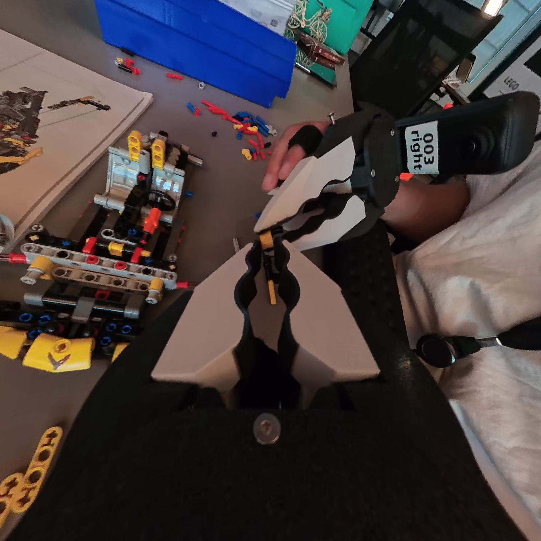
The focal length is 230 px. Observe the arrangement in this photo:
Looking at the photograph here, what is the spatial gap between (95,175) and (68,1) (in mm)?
389

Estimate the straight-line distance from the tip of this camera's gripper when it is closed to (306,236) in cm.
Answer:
2.8

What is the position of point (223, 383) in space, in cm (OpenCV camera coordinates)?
(-1.4, 3.4, 6.8)

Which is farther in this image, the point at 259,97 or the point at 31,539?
the point at 259,97

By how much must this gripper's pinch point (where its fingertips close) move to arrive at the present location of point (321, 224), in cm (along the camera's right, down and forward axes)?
(3.7, -1.9, 1.3)

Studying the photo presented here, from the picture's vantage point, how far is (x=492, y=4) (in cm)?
381.7

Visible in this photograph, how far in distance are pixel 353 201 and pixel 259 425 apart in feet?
0.577

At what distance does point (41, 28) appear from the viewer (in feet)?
0.963

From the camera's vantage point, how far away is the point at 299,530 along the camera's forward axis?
37mm

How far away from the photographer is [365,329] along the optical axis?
79mm

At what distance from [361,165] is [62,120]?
11.53 inches

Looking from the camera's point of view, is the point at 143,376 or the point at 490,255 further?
the point at 490,255

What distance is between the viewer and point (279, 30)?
373 millimetres

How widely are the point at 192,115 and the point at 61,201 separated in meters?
0.223

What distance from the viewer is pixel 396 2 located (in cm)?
404.0

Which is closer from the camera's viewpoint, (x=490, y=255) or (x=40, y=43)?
(x=490, y=255)

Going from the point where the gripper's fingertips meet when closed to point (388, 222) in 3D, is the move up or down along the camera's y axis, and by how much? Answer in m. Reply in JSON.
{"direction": "up", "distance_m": 0.056}

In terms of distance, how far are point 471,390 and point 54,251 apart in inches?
12.96

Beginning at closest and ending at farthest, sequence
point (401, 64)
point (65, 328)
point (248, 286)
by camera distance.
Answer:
1. point (248, 286)
2. point (65, 328)
3. point (401, 64)

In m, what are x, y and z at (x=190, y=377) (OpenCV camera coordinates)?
(-0.022, 0.030, 0.064)

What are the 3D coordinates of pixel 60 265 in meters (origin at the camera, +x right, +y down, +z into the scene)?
(-0.133, -0.003, 0.144)

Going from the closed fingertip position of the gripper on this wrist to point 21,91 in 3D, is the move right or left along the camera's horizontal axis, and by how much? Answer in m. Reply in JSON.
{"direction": "left", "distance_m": 0.247}

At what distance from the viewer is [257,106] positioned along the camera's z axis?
42.5 centimetres

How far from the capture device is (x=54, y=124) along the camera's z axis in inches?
8.67

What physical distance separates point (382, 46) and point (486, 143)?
4.426 ft

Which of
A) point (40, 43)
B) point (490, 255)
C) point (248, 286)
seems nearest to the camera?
point (248, 286)

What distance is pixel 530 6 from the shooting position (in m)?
3.978
